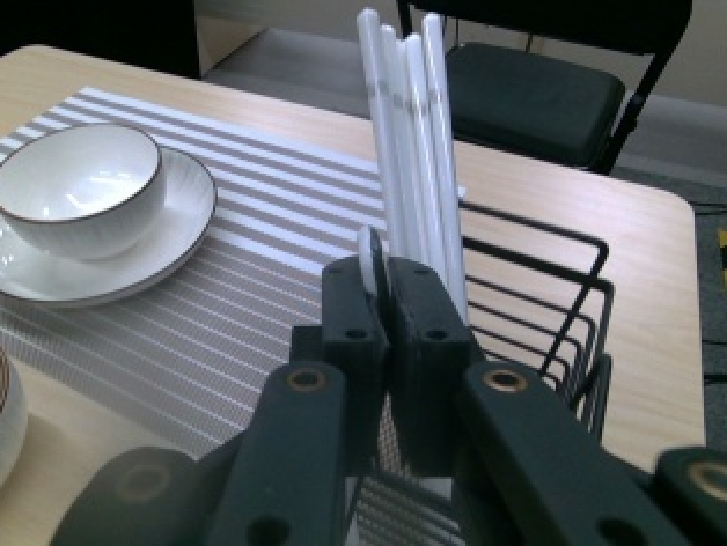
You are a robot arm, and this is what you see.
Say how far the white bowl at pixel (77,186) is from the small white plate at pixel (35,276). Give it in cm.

In the real scene, the white bowl at pixel (77,186) and the small white plate at pixel (35,276) are separated by 7.4 cm, point to point.

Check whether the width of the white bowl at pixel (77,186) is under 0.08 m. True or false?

false

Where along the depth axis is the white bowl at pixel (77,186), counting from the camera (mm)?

In camera coordinates, the white bowl at pixel (77,186) has a depth of 380 mm.

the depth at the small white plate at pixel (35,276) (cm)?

Relative to the camera, the small white plate at pixel (35,276) sits at a depth of 37.1 cm.

